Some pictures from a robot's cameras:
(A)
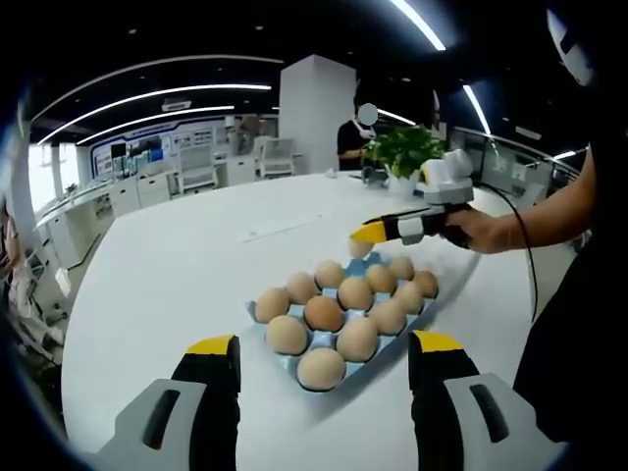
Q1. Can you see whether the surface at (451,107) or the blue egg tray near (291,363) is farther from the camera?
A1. surface at (451,107)

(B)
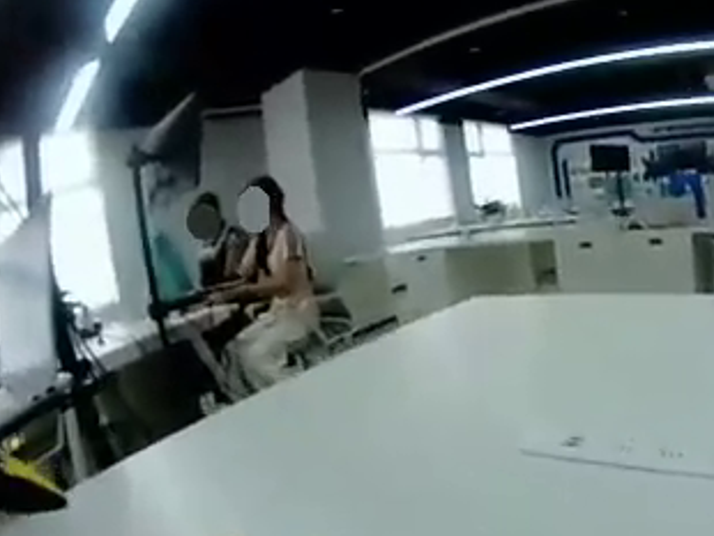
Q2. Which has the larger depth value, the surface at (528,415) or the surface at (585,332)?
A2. surface at (585,332)

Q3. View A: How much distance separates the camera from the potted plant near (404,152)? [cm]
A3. 75.3

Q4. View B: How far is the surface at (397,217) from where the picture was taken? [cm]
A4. 563.6

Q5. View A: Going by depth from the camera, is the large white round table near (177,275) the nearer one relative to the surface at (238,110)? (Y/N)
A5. Y.

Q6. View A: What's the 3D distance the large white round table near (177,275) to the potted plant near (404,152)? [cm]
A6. 86.0

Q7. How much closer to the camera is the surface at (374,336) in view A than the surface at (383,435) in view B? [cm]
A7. 27.4

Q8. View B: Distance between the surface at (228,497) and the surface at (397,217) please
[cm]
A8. 532.5

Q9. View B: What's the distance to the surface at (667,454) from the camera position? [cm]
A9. 28.6

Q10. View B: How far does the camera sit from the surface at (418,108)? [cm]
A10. 582.9

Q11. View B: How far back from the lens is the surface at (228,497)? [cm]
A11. 40.1

